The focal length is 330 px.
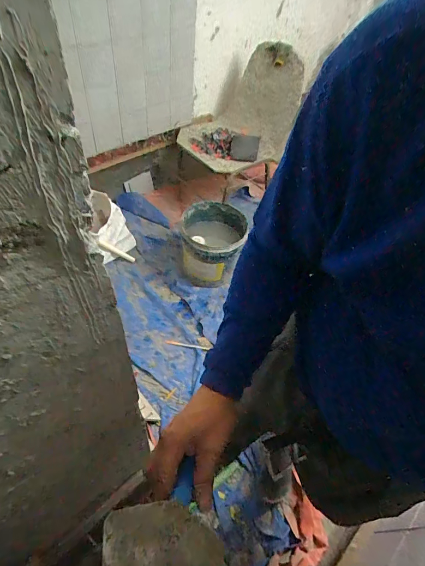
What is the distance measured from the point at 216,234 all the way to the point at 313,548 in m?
1.234

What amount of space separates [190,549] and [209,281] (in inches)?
52.40

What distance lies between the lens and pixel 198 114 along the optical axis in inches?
70.84

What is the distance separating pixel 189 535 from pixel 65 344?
19.6cm

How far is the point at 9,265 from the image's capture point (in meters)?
0.213

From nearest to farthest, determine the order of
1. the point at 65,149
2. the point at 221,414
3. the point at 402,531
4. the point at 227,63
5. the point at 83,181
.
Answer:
the point at 65,149 < the point at 83,181 < the point at 221,414 < the point at 402,531 < the point at 227,63

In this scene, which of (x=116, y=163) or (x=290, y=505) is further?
(x=116, y=163)

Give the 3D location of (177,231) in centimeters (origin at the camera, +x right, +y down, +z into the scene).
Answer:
(-19.6, -28.3, 185.0)

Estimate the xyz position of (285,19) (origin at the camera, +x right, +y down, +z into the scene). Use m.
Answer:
(0.413, -1.487, 1.893)

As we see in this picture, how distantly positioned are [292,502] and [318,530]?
0.106 meters

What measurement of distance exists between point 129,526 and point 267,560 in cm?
97.2

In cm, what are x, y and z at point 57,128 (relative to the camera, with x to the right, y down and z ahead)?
(-8.2, -8.1, 17.6)

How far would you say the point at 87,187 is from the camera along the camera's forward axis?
21.3 cm

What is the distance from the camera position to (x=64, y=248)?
9.10 inches

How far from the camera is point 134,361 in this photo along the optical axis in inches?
53.15

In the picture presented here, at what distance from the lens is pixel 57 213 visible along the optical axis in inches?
8.25

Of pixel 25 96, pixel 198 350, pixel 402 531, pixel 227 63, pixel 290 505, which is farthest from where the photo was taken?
pixel 227 63

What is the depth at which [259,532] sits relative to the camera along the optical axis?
105.3 centimetres

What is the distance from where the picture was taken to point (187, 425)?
1.293ft

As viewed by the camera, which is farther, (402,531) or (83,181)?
(402,531)

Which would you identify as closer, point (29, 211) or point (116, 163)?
point (29, 211)

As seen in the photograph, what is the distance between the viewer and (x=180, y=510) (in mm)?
300

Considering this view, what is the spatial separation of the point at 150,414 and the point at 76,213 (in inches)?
46.96
